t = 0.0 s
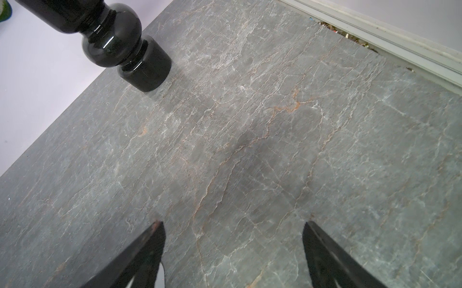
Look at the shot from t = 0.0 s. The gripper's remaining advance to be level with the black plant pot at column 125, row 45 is 21.4 centimetres.
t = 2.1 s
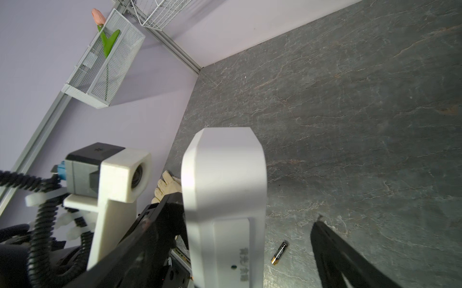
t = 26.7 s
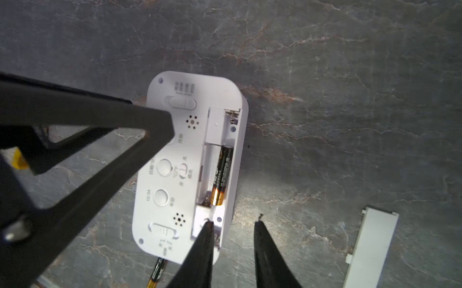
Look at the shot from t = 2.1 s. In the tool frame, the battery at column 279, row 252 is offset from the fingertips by 9.0 centimetres right, 23.5 centimetres down and 12.8 centimetres forward.
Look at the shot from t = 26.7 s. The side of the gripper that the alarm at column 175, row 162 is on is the left.
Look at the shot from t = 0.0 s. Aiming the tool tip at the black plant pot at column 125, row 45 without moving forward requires 16.4 centimetres left and 9.8 centimetres up.
